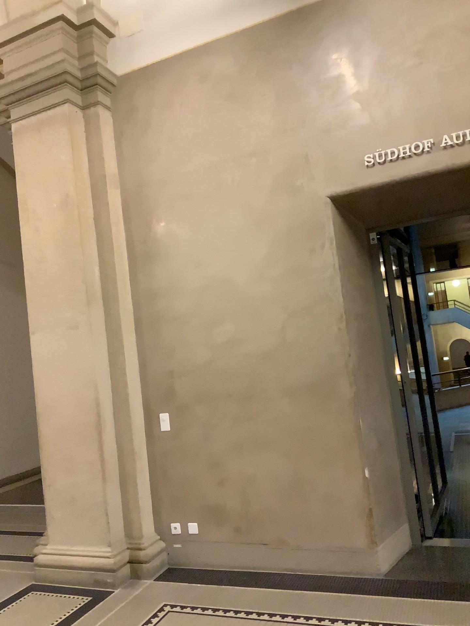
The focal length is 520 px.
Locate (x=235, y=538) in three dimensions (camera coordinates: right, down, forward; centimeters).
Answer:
(1, 182, 407)

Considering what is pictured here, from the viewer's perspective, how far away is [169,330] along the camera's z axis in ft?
14.3

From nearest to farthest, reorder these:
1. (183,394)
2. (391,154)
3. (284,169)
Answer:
(391,154) → (284,169) → (183,394)

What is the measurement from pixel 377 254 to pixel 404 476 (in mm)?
1829

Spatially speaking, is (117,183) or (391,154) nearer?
(391,154)

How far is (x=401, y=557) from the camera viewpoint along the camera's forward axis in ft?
12.8

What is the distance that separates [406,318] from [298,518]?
6.09ft

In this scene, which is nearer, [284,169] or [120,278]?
[284,169]

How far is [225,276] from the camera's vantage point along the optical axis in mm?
4176

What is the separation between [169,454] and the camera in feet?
14.2

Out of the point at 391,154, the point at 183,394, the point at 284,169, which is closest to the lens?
the point at 391,154

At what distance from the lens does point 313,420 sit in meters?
3.85

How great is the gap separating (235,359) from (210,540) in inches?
57.6

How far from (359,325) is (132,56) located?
304cm

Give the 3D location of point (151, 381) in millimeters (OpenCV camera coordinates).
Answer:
(-694, 636, 4395)

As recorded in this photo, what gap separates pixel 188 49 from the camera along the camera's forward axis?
437 centimetres

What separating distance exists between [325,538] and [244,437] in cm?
92

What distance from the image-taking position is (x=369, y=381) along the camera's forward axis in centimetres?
400

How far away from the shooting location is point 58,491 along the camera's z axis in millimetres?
4316

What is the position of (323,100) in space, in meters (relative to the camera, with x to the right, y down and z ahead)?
(0.67, -1.54, 3.89)

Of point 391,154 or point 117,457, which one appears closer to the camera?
point 391,154

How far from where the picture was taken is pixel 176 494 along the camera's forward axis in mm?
4281

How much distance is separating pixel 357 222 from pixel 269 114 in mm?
1089
